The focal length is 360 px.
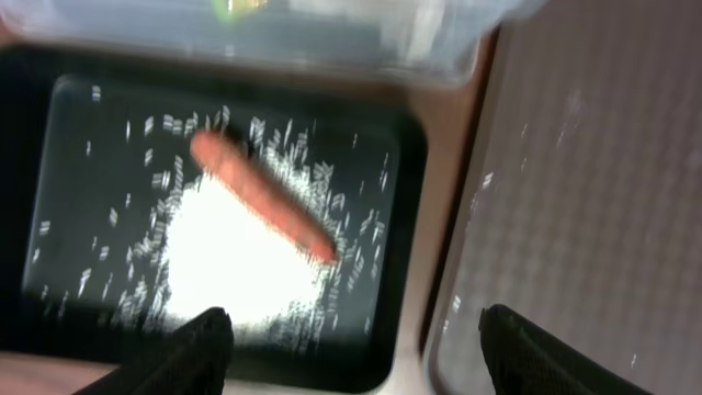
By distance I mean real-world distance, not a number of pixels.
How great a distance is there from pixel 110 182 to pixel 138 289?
0.253 feet

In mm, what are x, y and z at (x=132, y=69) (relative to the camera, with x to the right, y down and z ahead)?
(-145, -84, 232)

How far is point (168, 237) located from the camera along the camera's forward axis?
0.818ft

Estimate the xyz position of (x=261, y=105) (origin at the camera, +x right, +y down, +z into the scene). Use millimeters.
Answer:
(-65, -65, 253)

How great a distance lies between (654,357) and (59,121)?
0.47m

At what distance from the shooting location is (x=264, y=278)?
0.25 meters

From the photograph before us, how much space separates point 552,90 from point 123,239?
12.94 inches

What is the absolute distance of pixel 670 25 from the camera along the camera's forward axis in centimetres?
26.9

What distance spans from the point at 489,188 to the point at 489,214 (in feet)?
0.06

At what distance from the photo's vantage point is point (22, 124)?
230 mm

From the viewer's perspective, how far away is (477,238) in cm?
26.2

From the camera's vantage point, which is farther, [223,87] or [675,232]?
[675,232]

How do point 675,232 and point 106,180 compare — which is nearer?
point 106,180

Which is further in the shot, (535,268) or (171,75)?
(535,268)

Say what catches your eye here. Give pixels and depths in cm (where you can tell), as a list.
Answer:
- black tray (66, 188): 24.5 cm
- clear tub (362, 46)
- carrot (260, 198): 23.0 cm
- brown tray (593, 188): 26.7 cm

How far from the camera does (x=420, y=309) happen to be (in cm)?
26.2

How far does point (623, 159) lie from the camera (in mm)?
268

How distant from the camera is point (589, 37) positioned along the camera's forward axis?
0.871 ft
